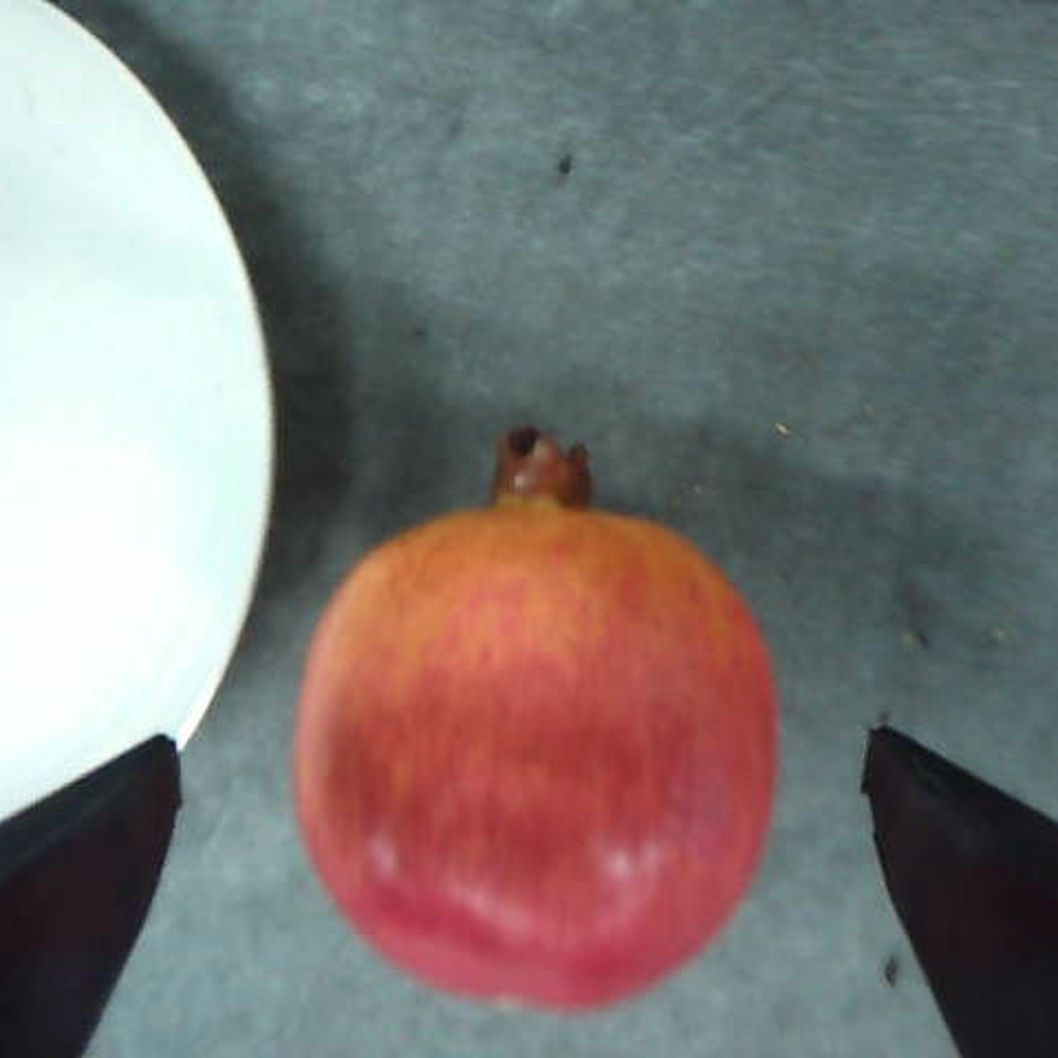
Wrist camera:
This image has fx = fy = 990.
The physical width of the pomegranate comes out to 7 centimeters.
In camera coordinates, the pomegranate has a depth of 13 centimeters.
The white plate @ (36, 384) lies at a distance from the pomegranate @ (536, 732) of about 15 centimeters.
